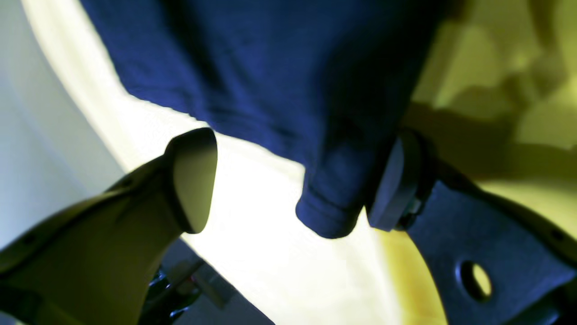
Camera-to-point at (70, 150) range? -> Approximately 56.7 cm.
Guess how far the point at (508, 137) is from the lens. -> Approximately 8.0 cm.
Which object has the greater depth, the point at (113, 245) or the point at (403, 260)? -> The point at (403, 260).
